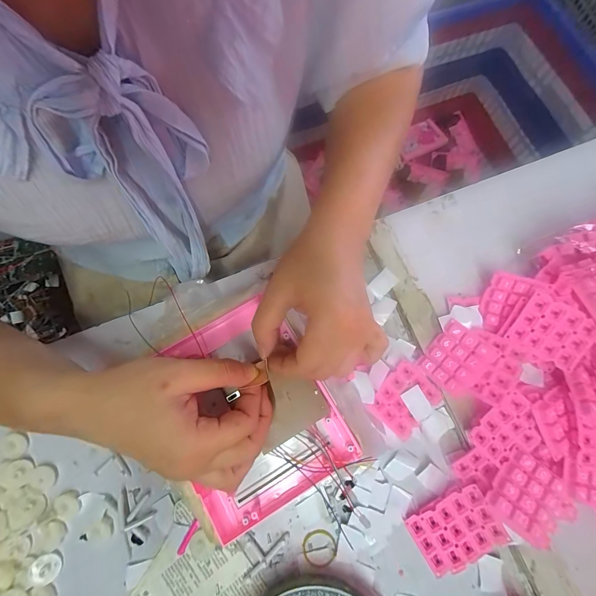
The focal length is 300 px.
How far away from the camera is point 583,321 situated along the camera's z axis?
26.1 centimetres

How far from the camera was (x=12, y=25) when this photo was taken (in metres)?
0.134

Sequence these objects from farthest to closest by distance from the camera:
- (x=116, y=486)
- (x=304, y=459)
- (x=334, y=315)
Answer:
(x=116, y=486) > (x=304, y=459) > (x=334, y=315)

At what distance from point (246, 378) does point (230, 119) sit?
0.184m

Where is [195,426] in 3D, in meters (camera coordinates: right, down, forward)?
(-0.064, 0.081, 0.188)

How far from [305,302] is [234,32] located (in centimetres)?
16.3

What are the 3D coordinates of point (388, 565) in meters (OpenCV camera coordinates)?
(0.081, 0.239, 0.269)

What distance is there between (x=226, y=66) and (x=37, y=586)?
0.430 metres

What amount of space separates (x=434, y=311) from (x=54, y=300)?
682 millimetres

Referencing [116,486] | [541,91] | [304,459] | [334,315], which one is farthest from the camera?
[541,91]

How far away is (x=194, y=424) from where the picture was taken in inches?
7.42

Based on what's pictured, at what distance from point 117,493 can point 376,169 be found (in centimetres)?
37.7

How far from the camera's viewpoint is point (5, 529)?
0.264m

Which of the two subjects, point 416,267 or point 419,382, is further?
point 416,267

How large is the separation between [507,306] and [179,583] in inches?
15.47

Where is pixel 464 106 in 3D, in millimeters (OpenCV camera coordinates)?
(583, -670, 1054)

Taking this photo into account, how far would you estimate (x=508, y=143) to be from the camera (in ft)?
3.246

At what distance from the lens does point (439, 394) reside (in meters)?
0.290

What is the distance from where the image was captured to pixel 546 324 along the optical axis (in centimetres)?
26.9

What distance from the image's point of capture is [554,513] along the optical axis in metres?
0.251

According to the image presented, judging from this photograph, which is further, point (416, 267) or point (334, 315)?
point (416, 267)

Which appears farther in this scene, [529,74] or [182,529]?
[529,74]

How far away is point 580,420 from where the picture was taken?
243mm
